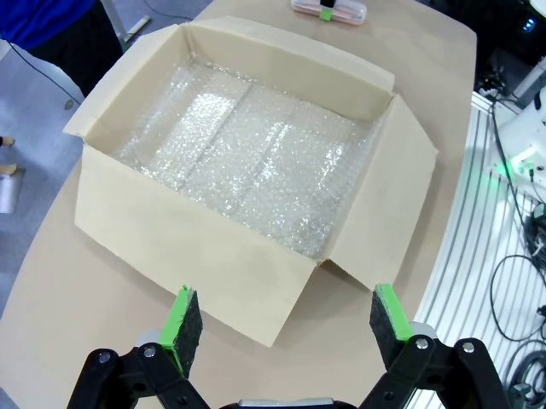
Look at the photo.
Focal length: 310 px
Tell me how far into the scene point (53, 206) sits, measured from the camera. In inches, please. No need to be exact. About 17 inches
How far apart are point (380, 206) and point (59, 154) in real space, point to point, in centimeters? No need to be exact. About 182 centimeters
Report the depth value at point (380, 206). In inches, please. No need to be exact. About 14 inches
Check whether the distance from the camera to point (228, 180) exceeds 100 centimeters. No
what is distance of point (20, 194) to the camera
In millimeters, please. About 1420 millimeters
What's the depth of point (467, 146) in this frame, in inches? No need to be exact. About 26 inches
